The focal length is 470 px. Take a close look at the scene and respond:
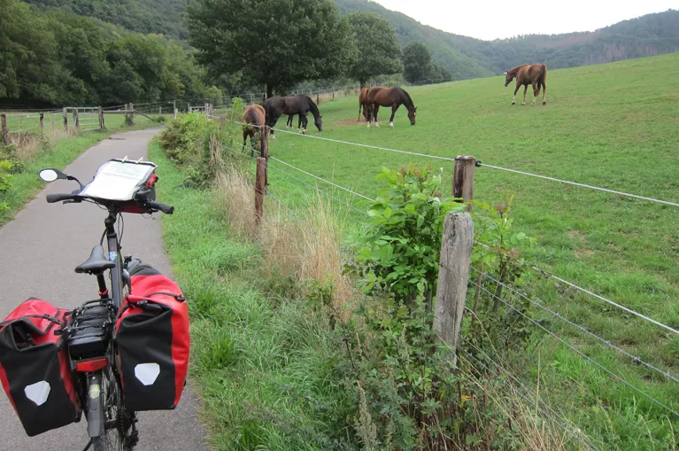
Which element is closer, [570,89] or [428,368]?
[428,368]

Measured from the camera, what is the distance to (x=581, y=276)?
17.5 ft

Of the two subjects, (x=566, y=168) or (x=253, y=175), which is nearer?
(x=253, y=175)

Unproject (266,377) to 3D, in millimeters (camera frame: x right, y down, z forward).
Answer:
(-498, 1039, 3227)

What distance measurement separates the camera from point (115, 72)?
237 ft

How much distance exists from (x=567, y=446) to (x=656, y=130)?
560 inches

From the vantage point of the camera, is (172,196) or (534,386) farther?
(172,196)

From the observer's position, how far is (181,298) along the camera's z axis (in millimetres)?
2115

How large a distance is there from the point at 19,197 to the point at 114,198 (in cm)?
832

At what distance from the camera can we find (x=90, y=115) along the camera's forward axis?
34.6 meters

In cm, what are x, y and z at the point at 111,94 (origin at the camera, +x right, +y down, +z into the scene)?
(-3499, -2007, 7206)

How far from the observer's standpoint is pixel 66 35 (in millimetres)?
68188

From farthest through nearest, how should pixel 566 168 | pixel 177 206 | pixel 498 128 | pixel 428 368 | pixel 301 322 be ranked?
pixel 498 128 > pixel 566 168 > pixel 177 206 > pixel 301 322 > pixel 428 368

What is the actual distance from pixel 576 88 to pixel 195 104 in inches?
2067

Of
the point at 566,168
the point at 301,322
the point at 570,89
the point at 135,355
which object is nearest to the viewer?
the point at 135,355

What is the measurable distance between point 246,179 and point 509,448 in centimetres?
676

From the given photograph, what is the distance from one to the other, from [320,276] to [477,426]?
2.15m

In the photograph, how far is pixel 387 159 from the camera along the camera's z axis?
45.9 feet

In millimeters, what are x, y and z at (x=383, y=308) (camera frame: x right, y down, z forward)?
(229, 431, 2434)

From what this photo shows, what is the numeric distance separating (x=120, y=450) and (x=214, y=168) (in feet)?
26.0

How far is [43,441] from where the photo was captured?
284 cm

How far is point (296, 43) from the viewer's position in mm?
29953

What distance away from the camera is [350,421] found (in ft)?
7.89
